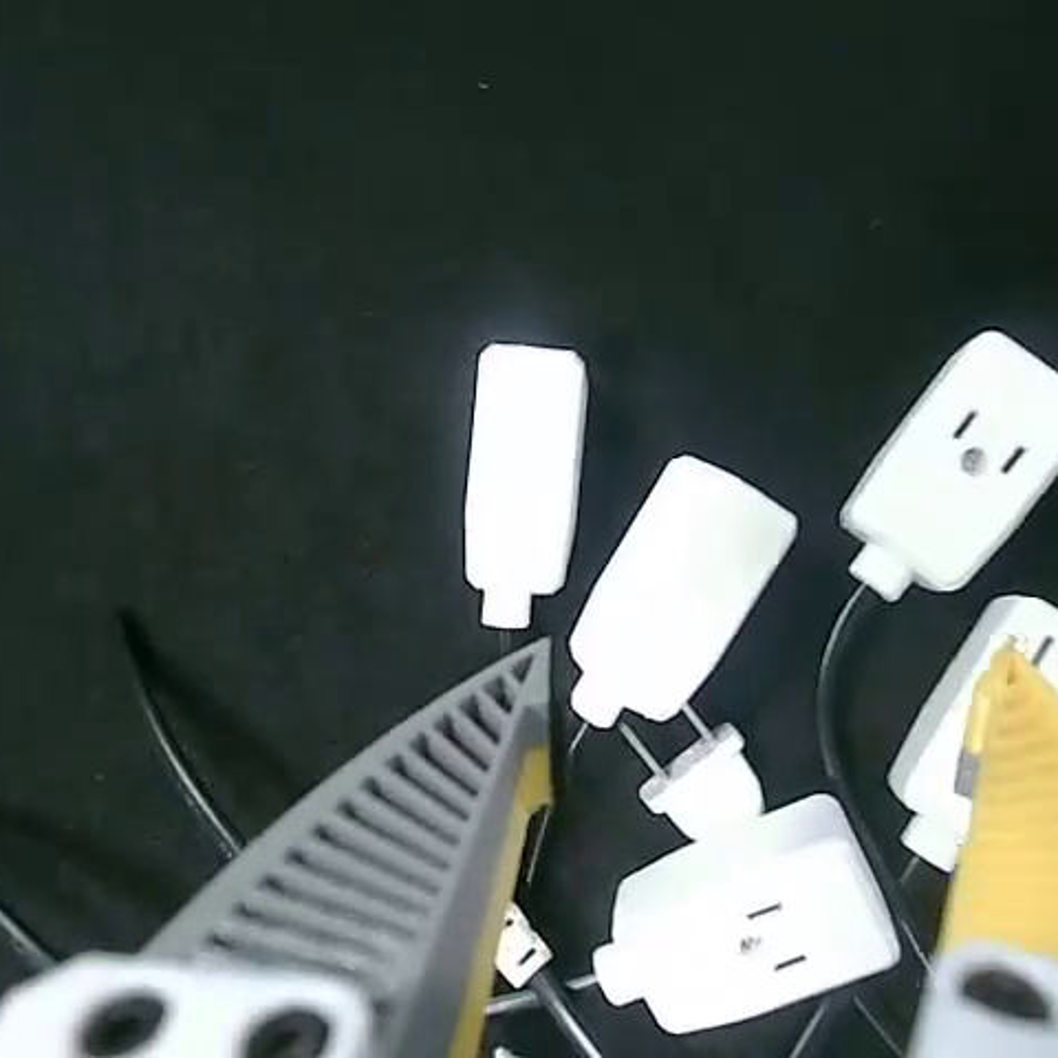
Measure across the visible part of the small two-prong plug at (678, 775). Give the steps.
True span: about 2.2 cm
Edges: (641, 786), (743, 757)
Apparent span = sqrt((743 - 641)^2 + (786 - 757)^2) = 106 px
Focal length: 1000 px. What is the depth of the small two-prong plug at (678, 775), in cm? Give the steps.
Depth = focal length * true span / apparent span = 1000 * 2.2 / 106 = 20.8 cm
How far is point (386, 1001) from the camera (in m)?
0.076
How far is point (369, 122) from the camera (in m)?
0.237
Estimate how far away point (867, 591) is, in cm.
21.9
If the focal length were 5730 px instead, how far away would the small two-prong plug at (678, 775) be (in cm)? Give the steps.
Depth = focal length * true span / apparent span = 5730 * 2.2 / 106 = 118.9 cm
